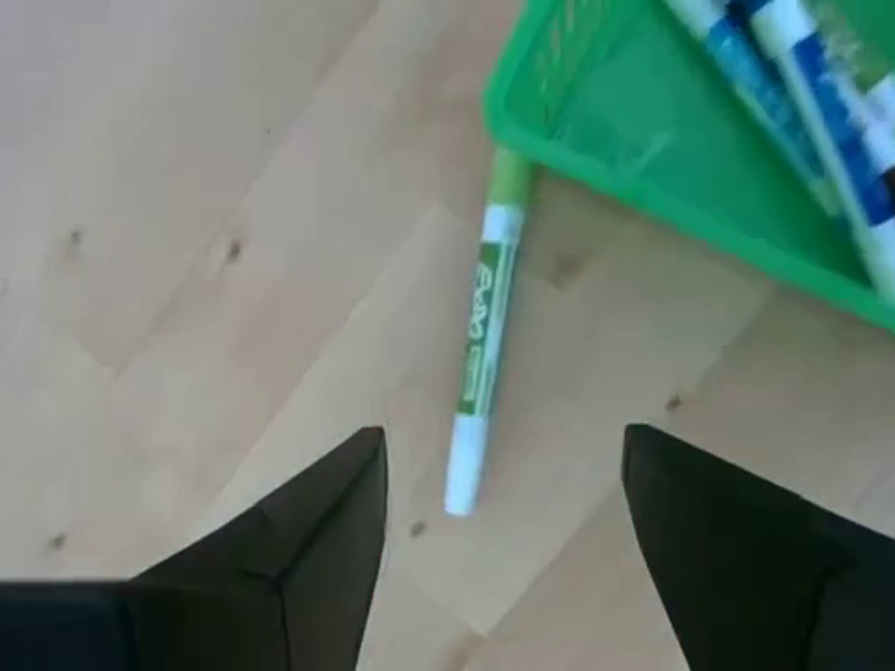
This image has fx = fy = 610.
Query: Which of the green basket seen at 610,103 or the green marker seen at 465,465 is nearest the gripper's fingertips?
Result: green marker
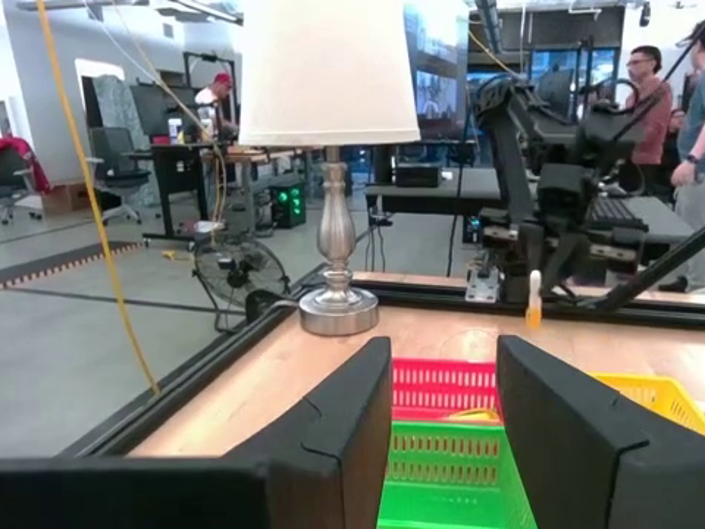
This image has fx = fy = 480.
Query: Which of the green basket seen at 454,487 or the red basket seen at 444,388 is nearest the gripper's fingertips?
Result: green basket
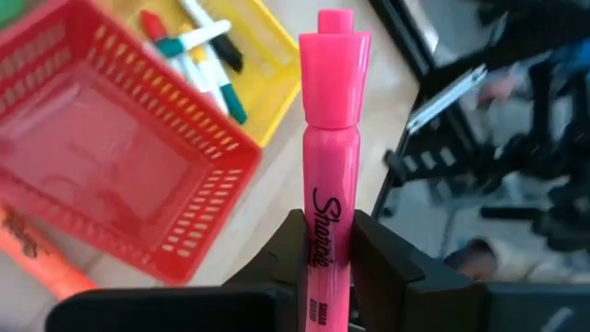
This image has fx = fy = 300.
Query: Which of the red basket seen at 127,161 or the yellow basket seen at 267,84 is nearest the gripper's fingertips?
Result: red basket
